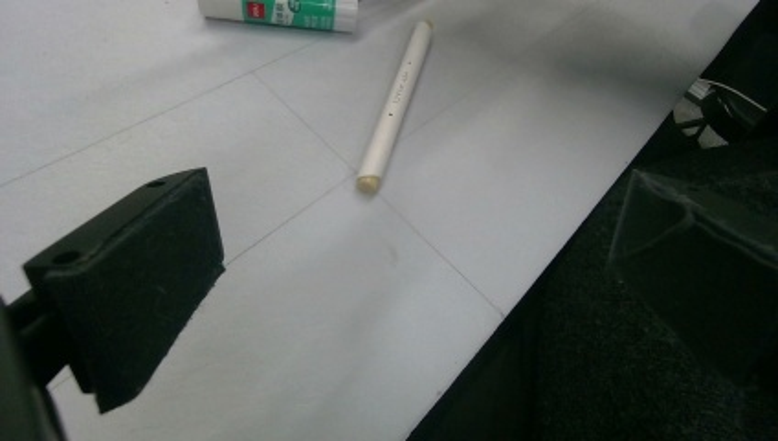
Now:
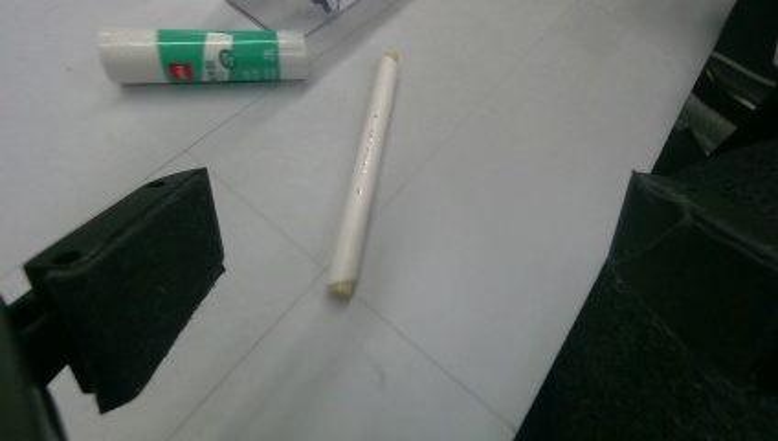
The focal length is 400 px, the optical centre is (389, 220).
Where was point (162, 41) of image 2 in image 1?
out of view
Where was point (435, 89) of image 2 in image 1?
[462, 54]
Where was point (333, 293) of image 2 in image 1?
[361, 186]
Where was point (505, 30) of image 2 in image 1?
[527, 18]
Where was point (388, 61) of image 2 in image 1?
[423, 26]
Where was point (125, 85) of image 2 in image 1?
[209, 18]
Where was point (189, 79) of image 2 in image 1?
[260, 19]
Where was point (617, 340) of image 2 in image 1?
[603, 271]
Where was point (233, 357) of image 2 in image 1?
[275, 222]
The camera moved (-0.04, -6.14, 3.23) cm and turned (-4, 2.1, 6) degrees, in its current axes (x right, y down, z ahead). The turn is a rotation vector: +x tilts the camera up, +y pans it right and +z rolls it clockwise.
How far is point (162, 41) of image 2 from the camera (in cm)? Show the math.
Match in image 1: out of view, so can't triangulate
Depth by eye ≈ 19.1 cm
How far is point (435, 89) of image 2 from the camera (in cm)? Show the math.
Match in image 1: (462, 54)
Lens distortion: small
With the camera's turn undone = (462, 54) rotated by (4, -2.1, -6) degrees = (429, 15)
Parallax in y = 15 − 89 = -74 px
Pixels from centre = 15 − 220 = -205 px
Depth = (focal length × move down − pixels from centre × move ahead) ÷ parallax = (400 × (-6.14) − (-205) × 3.23) ÷ (-74) = (-2456 − (-662.15)) ÷ (-74) = -1793.85 ÷ (-74) = 24.2 cm
